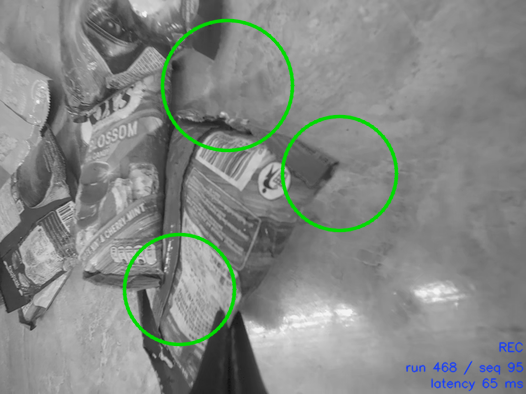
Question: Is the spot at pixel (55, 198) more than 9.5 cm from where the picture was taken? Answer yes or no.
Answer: yes

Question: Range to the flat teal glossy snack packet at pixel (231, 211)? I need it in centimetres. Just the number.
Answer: 8.9

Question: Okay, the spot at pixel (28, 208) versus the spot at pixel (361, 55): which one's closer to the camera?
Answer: spot at pixel (361, 55)

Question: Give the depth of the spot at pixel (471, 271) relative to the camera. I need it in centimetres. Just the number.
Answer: 12.3

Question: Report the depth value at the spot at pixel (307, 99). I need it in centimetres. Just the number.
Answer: 14.2

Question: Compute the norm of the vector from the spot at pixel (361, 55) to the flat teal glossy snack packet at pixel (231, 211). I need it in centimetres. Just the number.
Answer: 11.3

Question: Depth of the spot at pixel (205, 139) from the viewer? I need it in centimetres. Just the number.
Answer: 11.4

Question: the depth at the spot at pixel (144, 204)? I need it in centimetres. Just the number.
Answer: 13.2

